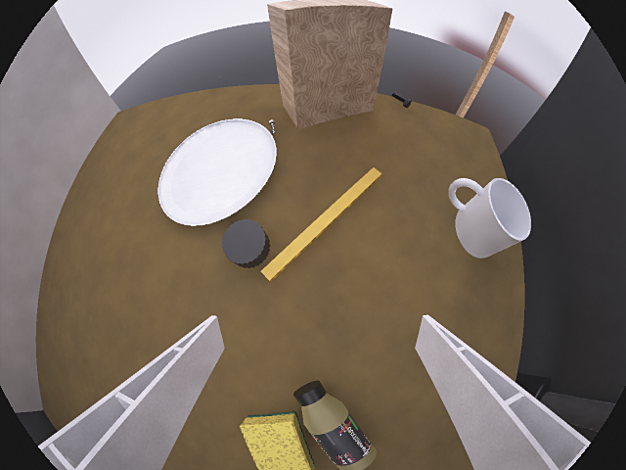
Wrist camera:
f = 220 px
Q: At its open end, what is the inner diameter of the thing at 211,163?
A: 0.194 metres.
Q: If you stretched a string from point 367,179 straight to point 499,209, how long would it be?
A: 0.203 metres.
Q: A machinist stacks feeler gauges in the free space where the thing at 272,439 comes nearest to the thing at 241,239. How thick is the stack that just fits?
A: 0.173 metres.
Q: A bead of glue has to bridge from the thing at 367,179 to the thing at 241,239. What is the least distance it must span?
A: 0.009 metres.
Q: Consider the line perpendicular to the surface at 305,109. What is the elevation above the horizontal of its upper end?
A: 0 deg.
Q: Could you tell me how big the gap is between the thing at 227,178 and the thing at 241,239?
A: 0.018 metres.
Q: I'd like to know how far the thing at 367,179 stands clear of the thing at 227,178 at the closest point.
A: 0.075 metres.
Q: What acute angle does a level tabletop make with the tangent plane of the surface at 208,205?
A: 0 deg.
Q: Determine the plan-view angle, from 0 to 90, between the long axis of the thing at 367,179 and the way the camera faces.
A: 50 deg.
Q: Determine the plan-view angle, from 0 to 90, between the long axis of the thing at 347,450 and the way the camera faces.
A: 24 deg.
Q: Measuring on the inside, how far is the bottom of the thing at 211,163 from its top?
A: 0.011 metres.
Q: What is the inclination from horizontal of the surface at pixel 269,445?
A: 0 deg.
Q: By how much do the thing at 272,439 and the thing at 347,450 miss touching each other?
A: 0.009 metres.
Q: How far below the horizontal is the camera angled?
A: 70 deg.
